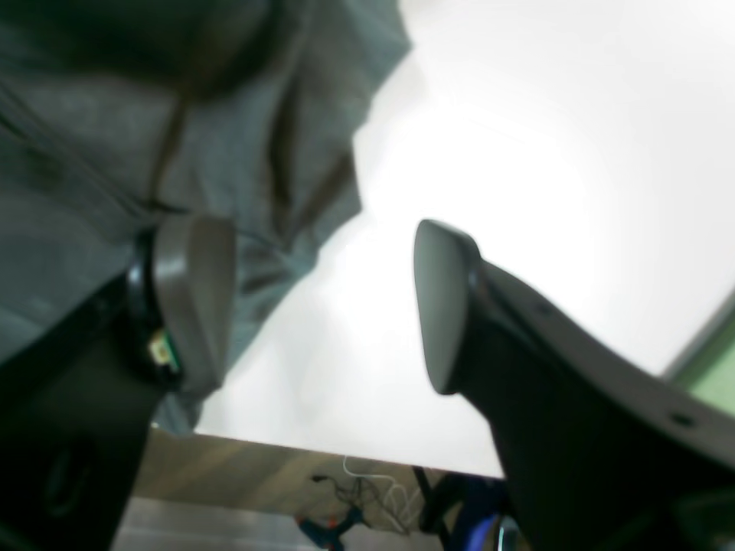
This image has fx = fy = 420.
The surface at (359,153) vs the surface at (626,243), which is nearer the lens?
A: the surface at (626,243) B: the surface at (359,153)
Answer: B
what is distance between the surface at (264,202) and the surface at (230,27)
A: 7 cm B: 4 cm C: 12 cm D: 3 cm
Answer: B
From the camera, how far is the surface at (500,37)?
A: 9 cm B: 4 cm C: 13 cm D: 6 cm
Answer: C
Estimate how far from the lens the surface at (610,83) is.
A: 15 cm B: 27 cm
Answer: A
